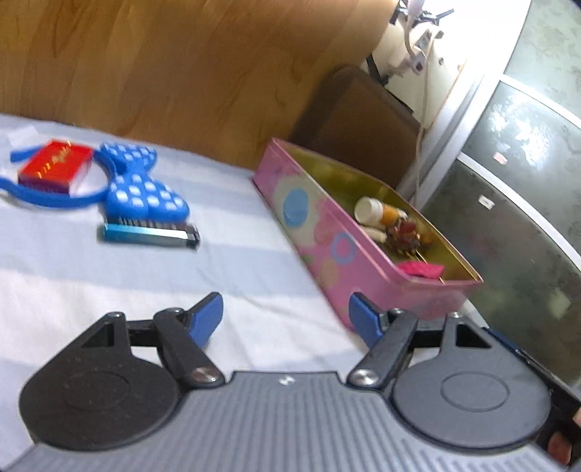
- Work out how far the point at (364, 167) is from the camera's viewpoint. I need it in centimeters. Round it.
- 57 cm
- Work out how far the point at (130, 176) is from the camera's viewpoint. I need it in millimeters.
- 225 mm
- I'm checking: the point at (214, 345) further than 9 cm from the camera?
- yes
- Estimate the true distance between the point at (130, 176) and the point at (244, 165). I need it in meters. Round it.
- 0.26 m
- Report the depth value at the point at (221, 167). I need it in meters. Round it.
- 0.40 m
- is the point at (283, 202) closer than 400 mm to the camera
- yes
